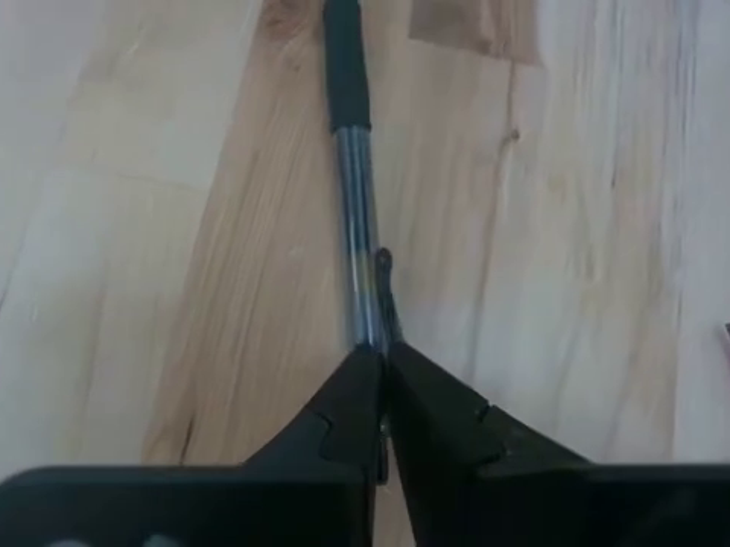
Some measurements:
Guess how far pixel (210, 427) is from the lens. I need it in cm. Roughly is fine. ~12 cm
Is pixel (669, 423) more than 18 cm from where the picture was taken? nope
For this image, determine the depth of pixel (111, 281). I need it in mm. ~124 mm
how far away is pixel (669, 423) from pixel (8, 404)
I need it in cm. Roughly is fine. ~17 cm
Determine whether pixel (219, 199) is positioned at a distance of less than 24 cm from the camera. yep
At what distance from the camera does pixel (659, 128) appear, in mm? ~154 mm
